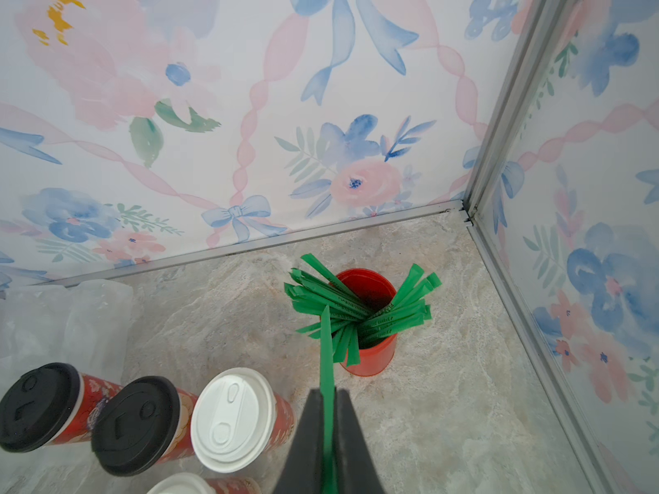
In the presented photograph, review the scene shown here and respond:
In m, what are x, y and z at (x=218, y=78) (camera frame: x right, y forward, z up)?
(-0.153, 0.385, 0.216)

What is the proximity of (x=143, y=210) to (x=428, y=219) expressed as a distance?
577 millimetres

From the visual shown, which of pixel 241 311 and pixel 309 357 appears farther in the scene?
pixel 241 311

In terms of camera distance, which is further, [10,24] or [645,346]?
[10,24]

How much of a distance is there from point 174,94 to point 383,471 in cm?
57.4

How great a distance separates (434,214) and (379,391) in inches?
13.82

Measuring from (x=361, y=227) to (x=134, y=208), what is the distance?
17.90 inches

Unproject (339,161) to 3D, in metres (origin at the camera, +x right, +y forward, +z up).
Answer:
(0.018, 0.510, 0.147)

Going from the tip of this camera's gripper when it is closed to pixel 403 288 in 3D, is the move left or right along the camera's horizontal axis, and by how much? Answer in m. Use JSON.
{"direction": "right", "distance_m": 0.080}

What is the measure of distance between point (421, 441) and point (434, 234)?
347mm

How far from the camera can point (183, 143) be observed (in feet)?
1.480

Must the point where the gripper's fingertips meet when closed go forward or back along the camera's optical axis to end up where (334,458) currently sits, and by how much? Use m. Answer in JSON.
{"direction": "back", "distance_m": 0.023}

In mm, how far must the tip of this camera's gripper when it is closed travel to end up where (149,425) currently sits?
304

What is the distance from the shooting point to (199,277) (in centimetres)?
60.6

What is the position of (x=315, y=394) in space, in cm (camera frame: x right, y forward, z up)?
(-0.4, 8.8, -4.4)

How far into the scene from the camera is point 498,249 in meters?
0.558

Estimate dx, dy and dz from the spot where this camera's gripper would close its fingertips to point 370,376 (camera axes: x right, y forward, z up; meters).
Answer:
(0.064, 0.354, -0.147)

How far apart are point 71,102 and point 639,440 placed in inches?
32.64

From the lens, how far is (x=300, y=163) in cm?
50.5

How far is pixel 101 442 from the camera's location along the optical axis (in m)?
0.296

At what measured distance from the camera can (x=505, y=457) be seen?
0.374 metres

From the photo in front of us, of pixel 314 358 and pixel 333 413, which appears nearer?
pixel 333 413

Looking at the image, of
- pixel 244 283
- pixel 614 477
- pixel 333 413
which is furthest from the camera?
pixel 244 283

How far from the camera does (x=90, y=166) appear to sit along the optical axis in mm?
463

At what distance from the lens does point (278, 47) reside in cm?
36.4

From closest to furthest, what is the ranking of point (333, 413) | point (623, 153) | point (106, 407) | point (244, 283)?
point (333, 413) → point (623, 153) → point (106, 407) → point (244, 283)

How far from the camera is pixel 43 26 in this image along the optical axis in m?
0.323
